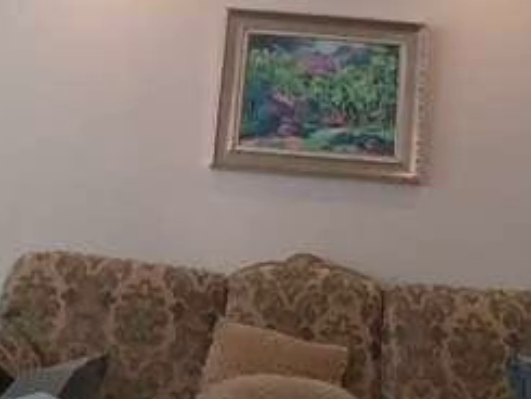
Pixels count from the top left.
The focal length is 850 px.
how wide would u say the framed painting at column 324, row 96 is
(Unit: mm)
Maybe 791 mm.
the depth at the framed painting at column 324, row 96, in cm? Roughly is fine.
It's about 331 cm away.
